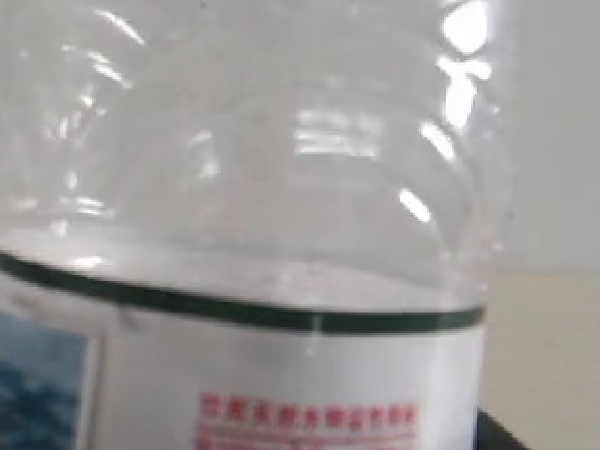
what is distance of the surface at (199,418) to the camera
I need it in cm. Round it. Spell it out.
eight centimetres
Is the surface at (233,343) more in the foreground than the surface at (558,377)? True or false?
true
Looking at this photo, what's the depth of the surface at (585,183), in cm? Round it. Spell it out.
forty-four centimetres
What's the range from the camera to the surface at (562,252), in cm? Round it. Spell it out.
forty-six centimetres
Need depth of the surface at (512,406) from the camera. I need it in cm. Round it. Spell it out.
thirty-six centimetres
